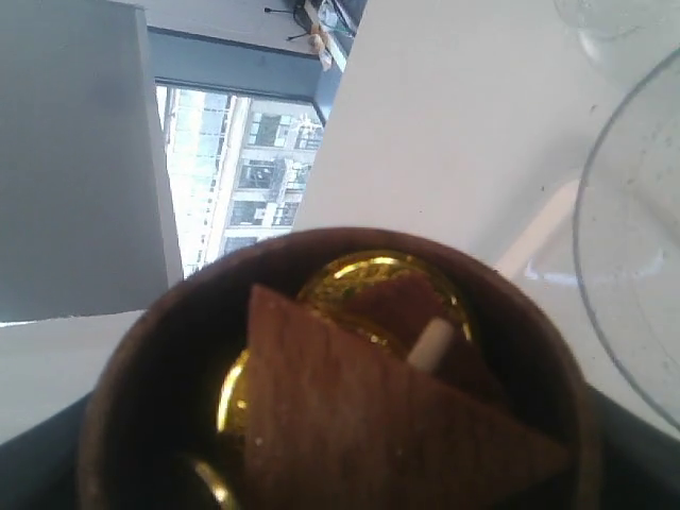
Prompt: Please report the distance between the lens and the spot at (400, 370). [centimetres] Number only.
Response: 7.2

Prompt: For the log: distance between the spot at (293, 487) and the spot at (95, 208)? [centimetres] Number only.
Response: 125.2

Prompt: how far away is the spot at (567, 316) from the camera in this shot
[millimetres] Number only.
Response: 310

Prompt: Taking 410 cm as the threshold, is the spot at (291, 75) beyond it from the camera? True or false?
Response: false

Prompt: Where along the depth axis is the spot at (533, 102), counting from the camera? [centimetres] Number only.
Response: 33.4

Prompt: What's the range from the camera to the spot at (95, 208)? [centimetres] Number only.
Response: 118.9

